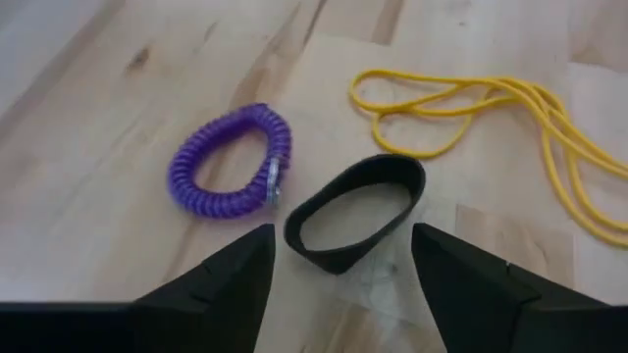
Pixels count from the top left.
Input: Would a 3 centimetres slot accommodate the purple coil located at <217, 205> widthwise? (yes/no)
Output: No
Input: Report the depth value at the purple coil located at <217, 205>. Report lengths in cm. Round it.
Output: 12 centimetres
